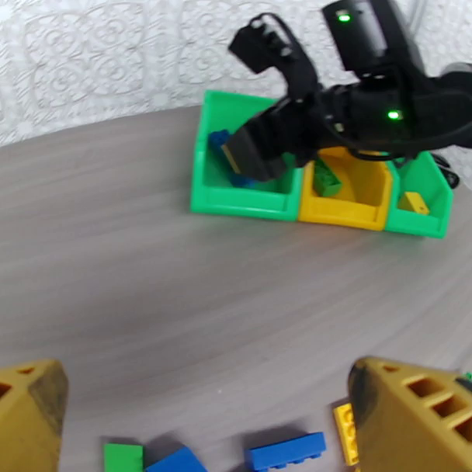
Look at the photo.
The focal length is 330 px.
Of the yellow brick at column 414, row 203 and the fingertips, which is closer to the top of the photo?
The yellow brick at column 414, row 203 is nearer the top of the photo than the fingertips.

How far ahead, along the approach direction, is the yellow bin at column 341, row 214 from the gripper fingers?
Still 26.1 cm.

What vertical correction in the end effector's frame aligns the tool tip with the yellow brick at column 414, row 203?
Shift 6.5 cm down.

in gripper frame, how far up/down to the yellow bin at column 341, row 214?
You'd move 6.6 cm down.

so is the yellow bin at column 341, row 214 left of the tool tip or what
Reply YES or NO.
NO

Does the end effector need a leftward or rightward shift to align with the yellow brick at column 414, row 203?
Right, judging by the image.

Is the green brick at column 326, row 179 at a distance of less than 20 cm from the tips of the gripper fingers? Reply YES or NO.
NO

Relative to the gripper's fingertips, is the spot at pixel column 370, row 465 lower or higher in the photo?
The spot at pixel column 370, row 465 is lower in the photo.

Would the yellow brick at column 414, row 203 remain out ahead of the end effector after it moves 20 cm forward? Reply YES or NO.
YES

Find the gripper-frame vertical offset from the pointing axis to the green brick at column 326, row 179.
Shift 4.9 cm down.

